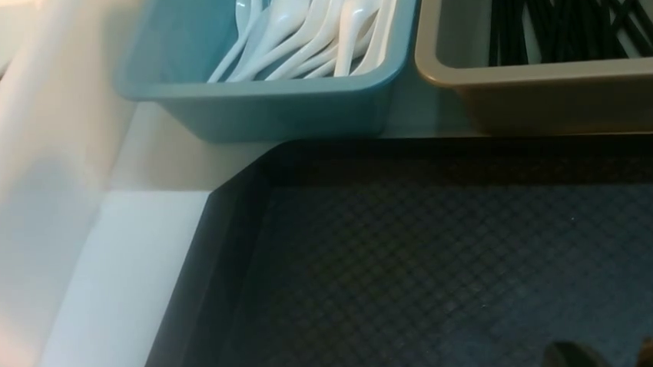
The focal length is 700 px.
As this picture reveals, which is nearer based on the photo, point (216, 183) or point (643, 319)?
point (643, 319)

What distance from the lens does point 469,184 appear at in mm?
498

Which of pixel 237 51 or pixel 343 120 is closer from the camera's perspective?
pixel 343 120

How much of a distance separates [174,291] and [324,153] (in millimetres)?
156

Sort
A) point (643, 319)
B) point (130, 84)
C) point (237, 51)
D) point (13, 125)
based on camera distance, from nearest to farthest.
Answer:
point (643, 319) → point (13, 125) → point (130, 84) → point (237, 51)

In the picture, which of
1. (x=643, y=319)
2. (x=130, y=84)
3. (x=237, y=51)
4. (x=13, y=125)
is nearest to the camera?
(x=643, y=319)

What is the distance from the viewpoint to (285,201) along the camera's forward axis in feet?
1.760

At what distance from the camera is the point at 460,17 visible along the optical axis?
531mm

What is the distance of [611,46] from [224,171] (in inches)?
12.64

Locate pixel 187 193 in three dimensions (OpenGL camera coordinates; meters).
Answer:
(-0.114, -0.008, -0.575)

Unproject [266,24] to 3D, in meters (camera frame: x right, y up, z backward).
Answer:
(-0.054, 0.144, -0.644)

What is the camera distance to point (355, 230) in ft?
1.647

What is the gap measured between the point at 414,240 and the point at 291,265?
0.090 metres

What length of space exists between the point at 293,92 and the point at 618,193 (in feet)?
0.751

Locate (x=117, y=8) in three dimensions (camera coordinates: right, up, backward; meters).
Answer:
(-0.176, 0.148, -0.607)

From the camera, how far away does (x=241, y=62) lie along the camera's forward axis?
0.632 meters

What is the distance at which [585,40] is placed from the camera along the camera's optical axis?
0.546 metres

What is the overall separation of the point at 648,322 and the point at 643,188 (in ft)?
0.323

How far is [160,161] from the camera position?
1.988ft

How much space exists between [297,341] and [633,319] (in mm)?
211

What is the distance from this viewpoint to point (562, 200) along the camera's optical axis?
1.538ft

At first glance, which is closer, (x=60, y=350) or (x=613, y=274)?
(x=613, y=274)

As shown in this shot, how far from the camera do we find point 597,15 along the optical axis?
1.837 feet
